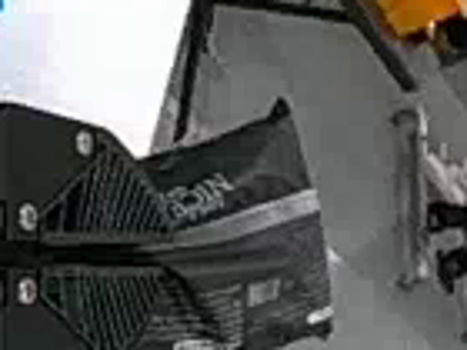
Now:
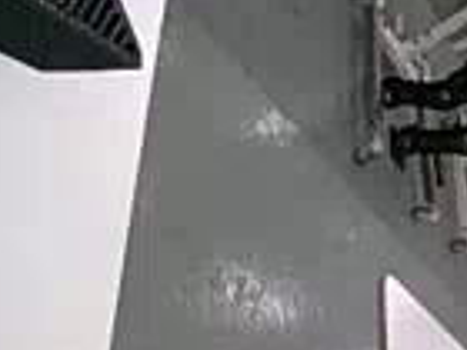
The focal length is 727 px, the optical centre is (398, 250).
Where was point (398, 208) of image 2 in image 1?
[449, 333]
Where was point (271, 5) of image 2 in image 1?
[314, 139]
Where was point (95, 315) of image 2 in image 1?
out of view
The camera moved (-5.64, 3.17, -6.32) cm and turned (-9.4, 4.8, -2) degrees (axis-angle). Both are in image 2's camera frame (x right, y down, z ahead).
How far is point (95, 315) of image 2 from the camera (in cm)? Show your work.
Match in image 1: out of view, so can't triangulate
Depth by eye ≈ 50.6 cm
